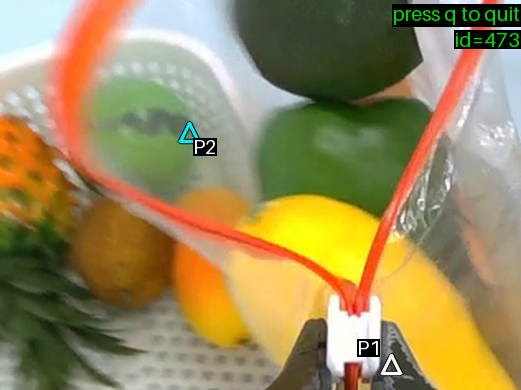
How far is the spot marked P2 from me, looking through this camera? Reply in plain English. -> Along the camera's viewing axis, the spot marked P2 is 0.435 m out.
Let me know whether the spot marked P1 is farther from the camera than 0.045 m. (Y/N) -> Y
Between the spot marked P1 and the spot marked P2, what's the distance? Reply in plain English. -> The vector from the spot marked P1 to the spot marked P2 has a length of 0.339 m.
